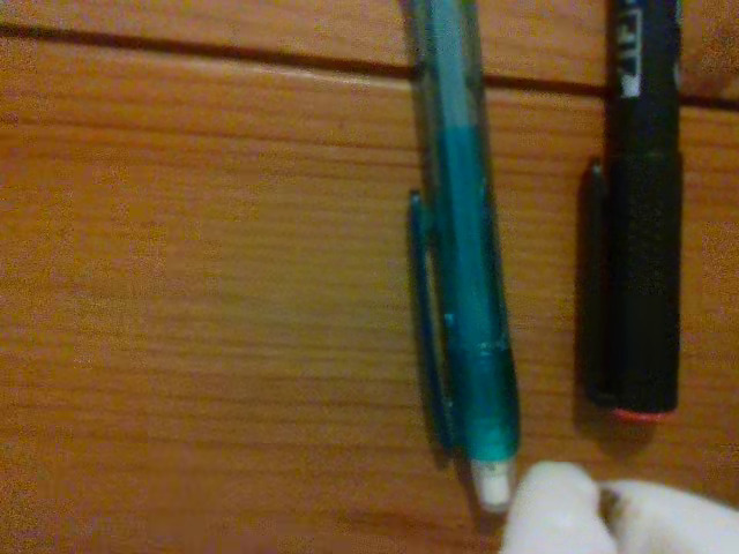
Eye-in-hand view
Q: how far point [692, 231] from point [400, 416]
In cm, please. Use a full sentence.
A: Point [692, 231] and point [400, 416] sit about 9.2 cm from each other.
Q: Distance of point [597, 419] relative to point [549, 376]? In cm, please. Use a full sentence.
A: Point [549, 376] and point [597, 419] are 1.9 cm apart.
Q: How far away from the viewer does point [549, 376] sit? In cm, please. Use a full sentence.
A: Along the camera's viewing axis, point [549, 376] is 7.6 cm out.
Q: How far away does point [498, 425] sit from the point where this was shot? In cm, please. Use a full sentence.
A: The image puts point [498, 425] at a depth of 7.0 cm.
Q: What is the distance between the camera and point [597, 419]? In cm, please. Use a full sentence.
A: Seen from the camera, point [597, 419] lies at a depth of 7.8 cm.
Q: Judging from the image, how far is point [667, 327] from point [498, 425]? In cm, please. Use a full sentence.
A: The vector from point [667, 327] to point [498, 425] has a length of 4.7 cm.
